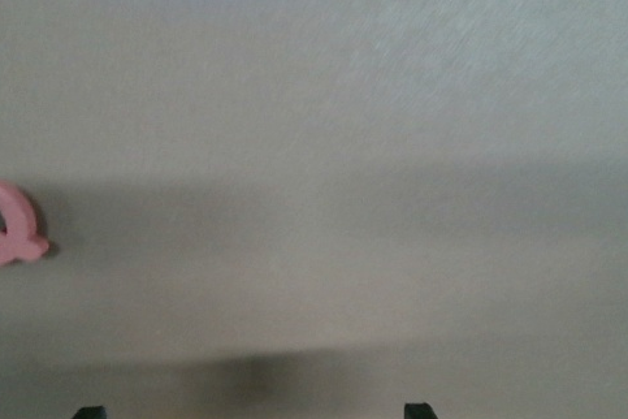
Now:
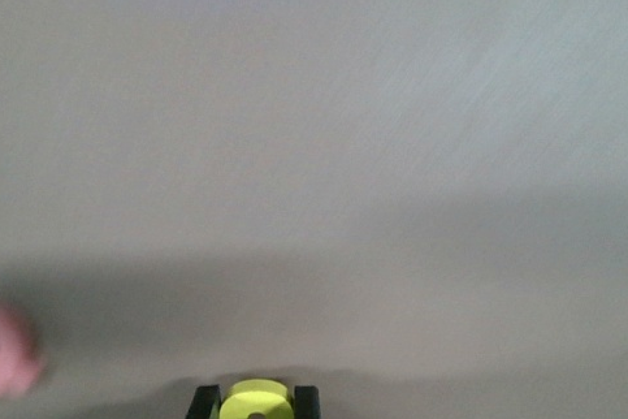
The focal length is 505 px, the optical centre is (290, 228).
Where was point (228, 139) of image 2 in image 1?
[239, 40]
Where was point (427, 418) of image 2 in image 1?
[388, 303]
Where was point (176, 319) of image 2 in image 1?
[178, 202]
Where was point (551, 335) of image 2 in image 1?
[498, 240]
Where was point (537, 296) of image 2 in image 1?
[491, 207]
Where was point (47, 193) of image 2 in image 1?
[63, 74]
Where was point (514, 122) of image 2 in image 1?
[493, 54]
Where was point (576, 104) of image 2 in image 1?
[546, 43]
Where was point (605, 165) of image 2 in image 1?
[561, 100]
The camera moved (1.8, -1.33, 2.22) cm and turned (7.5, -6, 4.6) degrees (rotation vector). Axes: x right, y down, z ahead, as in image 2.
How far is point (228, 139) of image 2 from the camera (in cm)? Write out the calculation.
Match in image 1: (239, 40)
Lens distortion: small
Corrected for the turn = (239, 40) rotated by (-7.5, 6, -4.6) degrees = (281, 115)
Disparity in x = 281 - 228 = 53 px
Pixels from centre = 281 - 290 = -9 px
Depth = (focal length × move right - pixels from centre × move ahead) / disparity = (505 × 1.8 - (-9) × 2.22) / 53 = (909 - (-19.98)) / 53 = 928.98 / 53 = 17.5 cm
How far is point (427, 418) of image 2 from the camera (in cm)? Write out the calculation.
Match in image 1: (388, 303)
Lens distortion: small
Corrected for the turn = (388, 303) rotated by (-7.5, 6, -4.6) degrees = (457, 364)
Disparity in y = 364 - 418 = -54 px
Pixels from centre = 364 - 228 = 136 px
Depth = (focal length × move down - pixels from centre × move ahead) / disparity = (505 × (-1.33) - 136 × 2.22) / (-54) = (-671.65 - 301.92) / (-54) = -973.57 / (-54) = 18.0 cm
